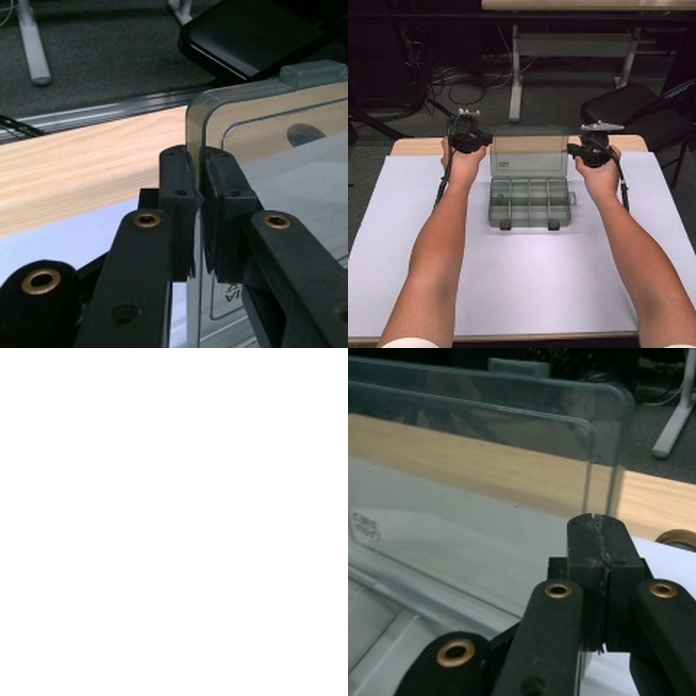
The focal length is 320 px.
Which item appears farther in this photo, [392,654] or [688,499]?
[688,499]

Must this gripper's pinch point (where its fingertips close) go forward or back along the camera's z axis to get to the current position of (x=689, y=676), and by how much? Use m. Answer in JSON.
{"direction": "back", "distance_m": 0.064}

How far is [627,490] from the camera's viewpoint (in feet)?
0.998

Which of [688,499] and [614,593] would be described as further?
[688,499]

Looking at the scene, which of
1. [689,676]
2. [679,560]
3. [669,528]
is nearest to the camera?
[689,676]

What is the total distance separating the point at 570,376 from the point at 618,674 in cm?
169.6

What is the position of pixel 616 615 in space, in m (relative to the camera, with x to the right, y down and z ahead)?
(0.025, 0.024, 0.079)

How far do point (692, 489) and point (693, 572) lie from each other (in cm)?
11.4

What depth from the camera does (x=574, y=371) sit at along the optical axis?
165.8 cm

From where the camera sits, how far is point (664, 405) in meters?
1.441

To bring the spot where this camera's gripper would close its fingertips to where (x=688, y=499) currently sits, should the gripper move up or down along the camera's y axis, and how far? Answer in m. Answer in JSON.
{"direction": "up", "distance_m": 0.028}

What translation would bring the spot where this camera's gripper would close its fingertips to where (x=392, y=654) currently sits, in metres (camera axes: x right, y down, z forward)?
(-0.108, 0.081, 0.109)

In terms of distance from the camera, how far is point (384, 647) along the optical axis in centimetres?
22.9

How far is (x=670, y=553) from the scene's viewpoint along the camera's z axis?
22.1cm

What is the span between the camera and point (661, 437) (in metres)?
1.248

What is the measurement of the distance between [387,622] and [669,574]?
0.202 metres

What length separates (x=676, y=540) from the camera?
0.258m

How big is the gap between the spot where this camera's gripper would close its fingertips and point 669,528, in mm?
187

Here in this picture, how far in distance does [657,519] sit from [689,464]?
106.2cm

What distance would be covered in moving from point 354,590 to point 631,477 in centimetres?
25.6

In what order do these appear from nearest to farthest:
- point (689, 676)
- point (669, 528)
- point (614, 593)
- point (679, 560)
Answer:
point (689, 676) → point (614, 593) → point (679, 560) → point (669, 528)

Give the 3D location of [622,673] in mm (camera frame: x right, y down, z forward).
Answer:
(59, 89, 179)

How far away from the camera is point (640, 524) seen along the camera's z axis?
27.5 centimetres

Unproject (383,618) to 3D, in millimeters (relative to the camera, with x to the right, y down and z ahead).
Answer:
(-95, 67, 234)

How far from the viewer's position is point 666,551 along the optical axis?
22.2cm

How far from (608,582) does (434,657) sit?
0.043m

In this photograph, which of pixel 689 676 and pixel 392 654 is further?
pixel 392 654
